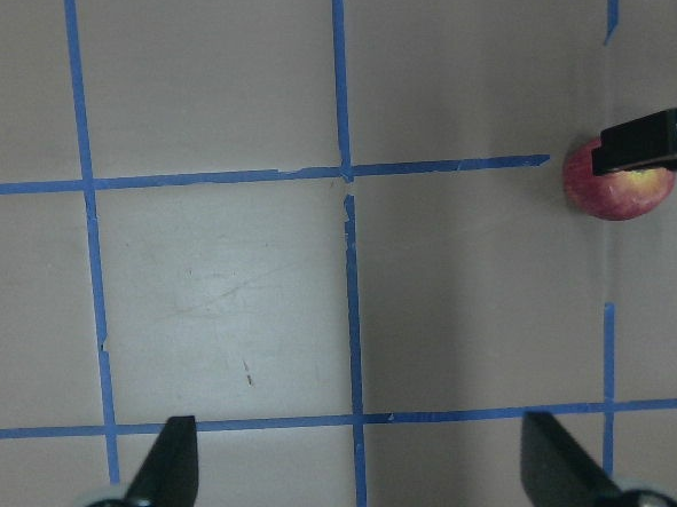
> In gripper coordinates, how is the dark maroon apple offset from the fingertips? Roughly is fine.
Right 233 millimetres; up 59 millimetres; forward 275 millimetres
